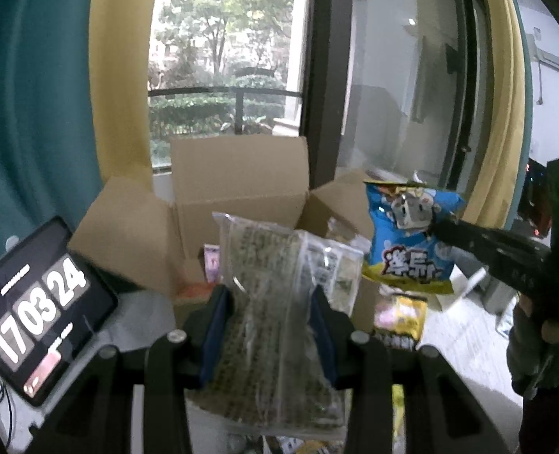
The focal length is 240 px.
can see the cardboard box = Yes
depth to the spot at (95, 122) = 0.222m
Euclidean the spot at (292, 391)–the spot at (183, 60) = 0.471m
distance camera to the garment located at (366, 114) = Can't see any garment
